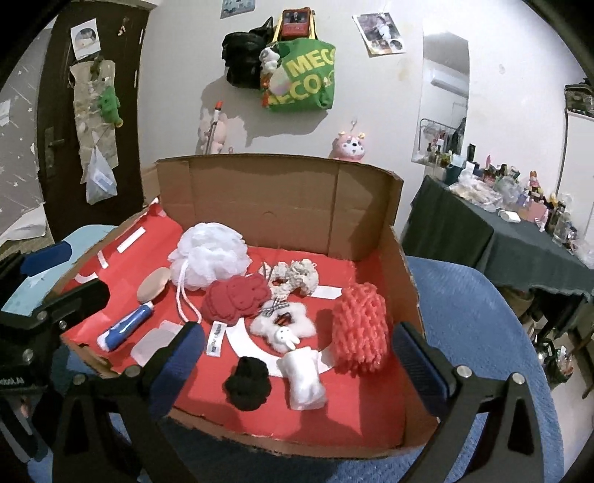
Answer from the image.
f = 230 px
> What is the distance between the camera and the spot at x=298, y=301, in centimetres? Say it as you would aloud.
twenty-six centimetres
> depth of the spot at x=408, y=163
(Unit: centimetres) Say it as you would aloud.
one hundred three centimetres
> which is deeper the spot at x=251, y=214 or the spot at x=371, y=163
the spot at x=371, y=163
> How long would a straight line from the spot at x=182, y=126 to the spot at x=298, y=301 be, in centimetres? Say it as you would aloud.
one hundred thirty-eight centimetres
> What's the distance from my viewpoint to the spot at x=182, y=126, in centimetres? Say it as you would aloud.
one hundred nine centimetres
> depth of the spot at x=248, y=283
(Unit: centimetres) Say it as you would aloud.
twenty-two centimetres
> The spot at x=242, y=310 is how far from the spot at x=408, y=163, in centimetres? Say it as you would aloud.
one hundred eighteen centimetres
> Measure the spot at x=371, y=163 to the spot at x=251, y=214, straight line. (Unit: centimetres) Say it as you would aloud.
ninety-eight centimetres
